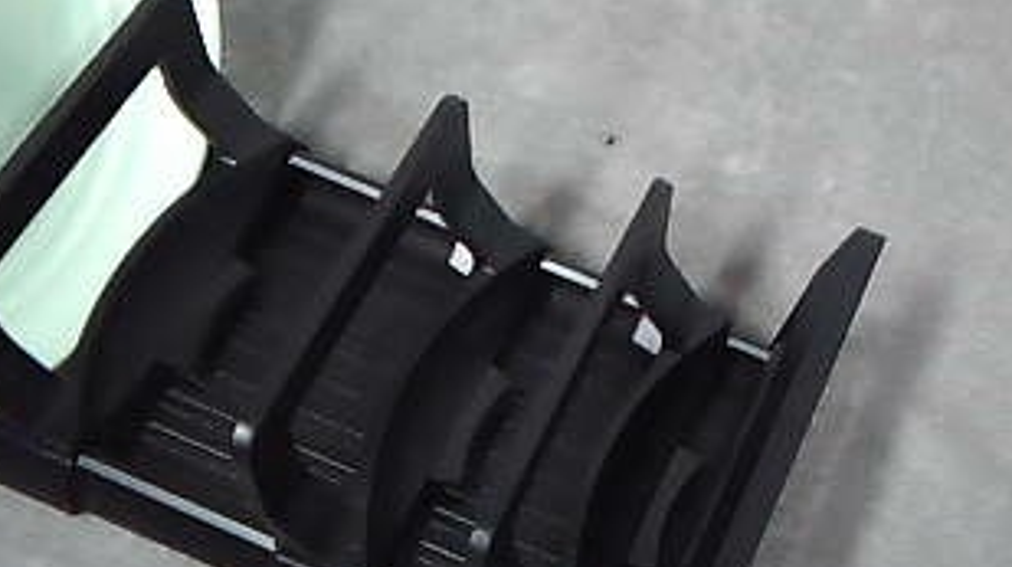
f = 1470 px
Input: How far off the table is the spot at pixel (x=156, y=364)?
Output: 18 mm
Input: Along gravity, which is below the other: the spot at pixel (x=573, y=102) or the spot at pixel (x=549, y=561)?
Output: The spot at pixel (x=573, y=102)
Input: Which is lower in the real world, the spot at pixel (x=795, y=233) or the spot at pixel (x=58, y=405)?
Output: The spot at pixel (x=795, y=233)
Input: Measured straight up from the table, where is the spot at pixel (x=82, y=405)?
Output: 28 mm
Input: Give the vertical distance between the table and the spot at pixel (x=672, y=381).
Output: 23 mm
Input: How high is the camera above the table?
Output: 359 mm
